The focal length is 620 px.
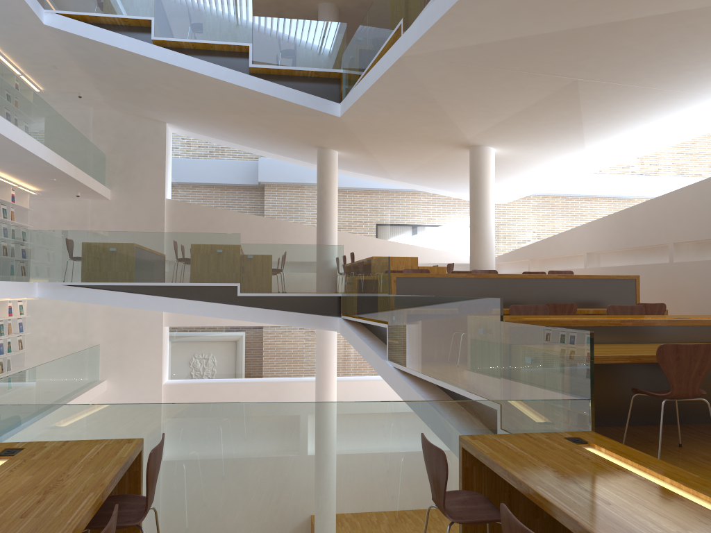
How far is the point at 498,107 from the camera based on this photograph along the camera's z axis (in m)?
8.23

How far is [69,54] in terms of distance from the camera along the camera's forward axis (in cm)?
1035

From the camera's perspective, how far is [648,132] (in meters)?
8.69

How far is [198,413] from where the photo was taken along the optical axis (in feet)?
10.6

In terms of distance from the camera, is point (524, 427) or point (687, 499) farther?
point (524, 427)

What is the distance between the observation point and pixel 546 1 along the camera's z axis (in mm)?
5115

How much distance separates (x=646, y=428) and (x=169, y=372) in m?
11.3

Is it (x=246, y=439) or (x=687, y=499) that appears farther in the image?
(x=246, y=439)

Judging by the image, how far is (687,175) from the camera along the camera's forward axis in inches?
321

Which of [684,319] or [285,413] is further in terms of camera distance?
[684,319]

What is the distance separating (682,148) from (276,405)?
731 cm

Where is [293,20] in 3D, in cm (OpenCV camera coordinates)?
(-99, -391, 977)

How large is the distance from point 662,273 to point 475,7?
5.05 meters

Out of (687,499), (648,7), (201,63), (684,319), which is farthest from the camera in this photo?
(201,63)

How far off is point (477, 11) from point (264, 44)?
5.13m

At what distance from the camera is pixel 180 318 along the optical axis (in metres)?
13.6

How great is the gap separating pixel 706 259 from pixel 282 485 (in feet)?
22.7

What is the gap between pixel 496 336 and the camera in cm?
453

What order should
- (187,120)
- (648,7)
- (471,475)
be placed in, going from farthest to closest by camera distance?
(187,120)
(648,7)
(471,475)

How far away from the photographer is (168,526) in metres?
3.19

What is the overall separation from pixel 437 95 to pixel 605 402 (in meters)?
4.76

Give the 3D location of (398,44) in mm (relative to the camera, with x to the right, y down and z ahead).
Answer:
(476, -2443, 6759)

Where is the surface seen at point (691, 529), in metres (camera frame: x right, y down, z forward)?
(1.08, 0.85, 1.98)
